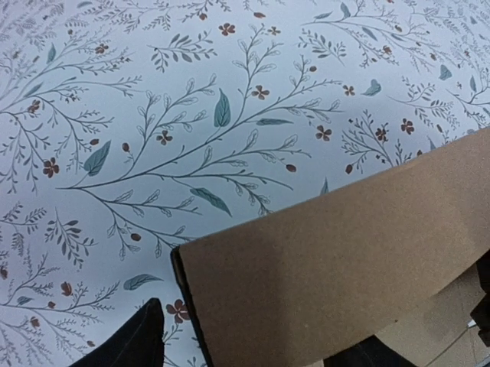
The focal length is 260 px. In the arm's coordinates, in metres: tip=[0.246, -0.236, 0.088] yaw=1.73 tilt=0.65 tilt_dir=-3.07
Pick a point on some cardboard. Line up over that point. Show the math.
Cardboard: pixel (286, 288)
Where the gripper would land: (243, 314)
Error right in the picture ~ 0.010 m
Error up in the picture ~ 0.018 m
Picture right, in the arm's axes = (cos(yaw), sin(yaw)) = (cos(1.73), sin(1.73)) = (-0.159, 0.987)
Picture up, in the arm's axes = (-sin(yaw), cos(yaw)) = (-0.987, -0.159)
Move = error right * picture right + error up * picture up = 0.010 * (-0.159, 0.987) + 0.018 * (-0.987, -0.159) = (-0.019, 0.007) m
New position = tip + move = (0.246, -0.236) + (-0.019, 0.007) = (0.227, -0.229) m
Distance to move = sqrt((-0.019)**2 + 0.007**2) = 0.02025 m
Lined up already (within 0.02 m)? 0.02025 >= 0.02, so no
